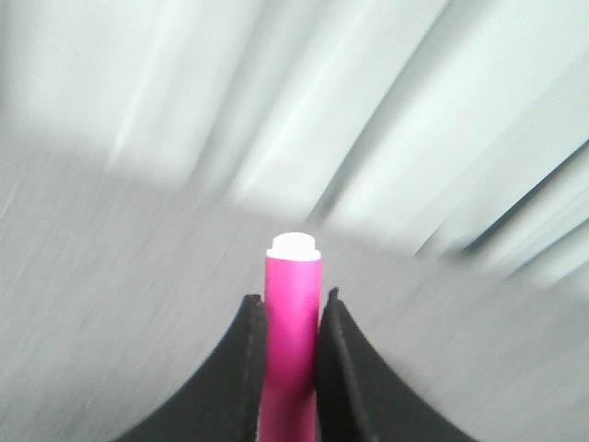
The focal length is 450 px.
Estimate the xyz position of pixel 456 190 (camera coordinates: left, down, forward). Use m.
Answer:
(-0.159, -0.012, 0.448)

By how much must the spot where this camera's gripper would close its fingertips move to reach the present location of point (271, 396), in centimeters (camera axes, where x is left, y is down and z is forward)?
(0.5, 1.1, -1.3)

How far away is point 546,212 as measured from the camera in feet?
1.73

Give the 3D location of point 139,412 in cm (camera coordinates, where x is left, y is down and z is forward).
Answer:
(9.4, 12.6, 27.7)

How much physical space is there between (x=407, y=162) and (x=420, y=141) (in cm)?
2.5

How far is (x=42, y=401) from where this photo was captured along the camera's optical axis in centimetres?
25.5

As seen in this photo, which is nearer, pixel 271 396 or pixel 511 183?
pixel 271 396

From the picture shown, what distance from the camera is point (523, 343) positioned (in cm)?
51.3

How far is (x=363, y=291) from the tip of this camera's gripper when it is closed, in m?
0.34

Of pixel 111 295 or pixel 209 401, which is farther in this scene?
pixel 111 295

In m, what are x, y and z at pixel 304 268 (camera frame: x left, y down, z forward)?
(-0.002, 0.015, 0.104)

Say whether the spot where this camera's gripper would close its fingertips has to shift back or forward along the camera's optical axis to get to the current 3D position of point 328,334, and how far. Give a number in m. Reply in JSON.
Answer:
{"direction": "back", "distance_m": 0.022}

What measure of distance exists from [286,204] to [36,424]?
268 mm

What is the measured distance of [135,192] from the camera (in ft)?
1.24

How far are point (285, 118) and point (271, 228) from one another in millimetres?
110

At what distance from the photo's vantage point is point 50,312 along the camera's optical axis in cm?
28.7

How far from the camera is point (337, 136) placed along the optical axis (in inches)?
15.51

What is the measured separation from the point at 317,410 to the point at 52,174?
31.6 cm

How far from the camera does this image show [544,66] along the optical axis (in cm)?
35.9

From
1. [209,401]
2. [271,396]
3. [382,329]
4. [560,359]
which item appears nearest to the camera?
[209,401]

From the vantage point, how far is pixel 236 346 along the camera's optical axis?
3.41 inches

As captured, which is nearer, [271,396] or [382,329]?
[271,396]

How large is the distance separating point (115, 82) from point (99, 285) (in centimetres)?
15.4

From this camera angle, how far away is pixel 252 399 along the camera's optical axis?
0.07 meters

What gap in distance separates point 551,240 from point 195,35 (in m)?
0.48

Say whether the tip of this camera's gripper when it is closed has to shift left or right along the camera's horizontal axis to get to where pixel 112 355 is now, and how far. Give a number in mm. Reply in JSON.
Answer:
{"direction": "left", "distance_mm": 115}

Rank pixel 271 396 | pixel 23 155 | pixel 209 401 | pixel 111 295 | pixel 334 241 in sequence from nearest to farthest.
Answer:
1. pixel 209 401
2. pixel 271 396
3. pixel 111 295
4. pixel 23 155
5. pixel 334 241
